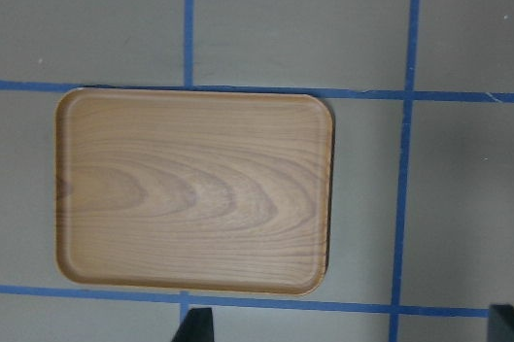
I need to move sideways to line up with the tray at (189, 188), and the move is 15.5 centimetres left.
Counting only the direction the gripper points, the tray is ahead of the jaw tips by 35.2 centimetres.
